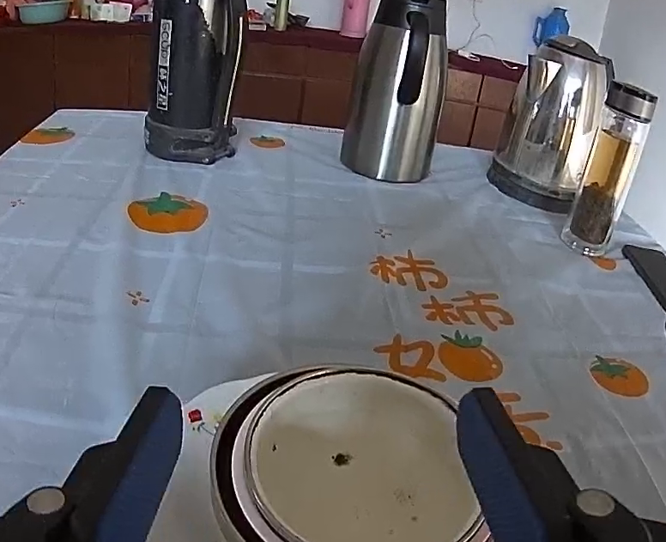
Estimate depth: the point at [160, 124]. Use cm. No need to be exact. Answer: 65 centimetres
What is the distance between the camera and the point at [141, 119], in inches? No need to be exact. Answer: 31 inches
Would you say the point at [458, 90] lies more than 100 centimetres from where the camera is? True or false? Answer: True
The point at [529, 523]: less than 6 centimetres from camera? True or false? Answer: False
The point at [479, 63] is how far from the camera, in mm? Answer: 2413 millimetres
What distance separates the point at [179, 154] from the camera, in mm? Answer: 656 millimetres
